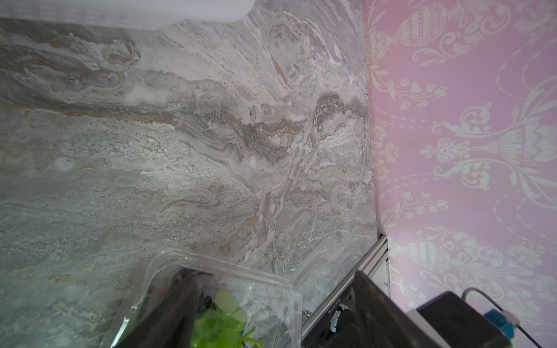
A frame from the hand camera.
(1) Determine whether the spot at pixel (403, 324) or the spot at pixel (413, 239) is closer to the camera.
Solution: The spot at pixel (403, 324) sits closer.
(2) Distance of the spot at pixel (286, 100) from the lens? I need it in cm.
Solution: Somewhere near 30.9 cm.
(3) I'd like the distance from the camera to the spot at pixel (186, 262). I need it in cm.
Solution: About 21.1 cm from the camera.
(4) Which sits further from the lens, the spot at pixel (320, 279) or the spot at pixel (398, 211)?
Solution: The spot at pixel (398, 211), by depth.
